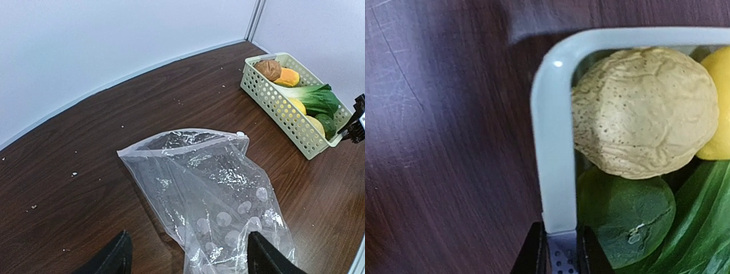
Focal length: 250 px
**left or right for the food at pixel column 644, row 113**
right

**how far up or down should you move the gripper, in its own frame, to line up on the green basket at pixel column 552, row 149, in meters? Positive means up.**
0.046

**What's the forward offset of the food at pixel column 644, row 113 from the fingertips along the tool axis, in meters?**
0.026

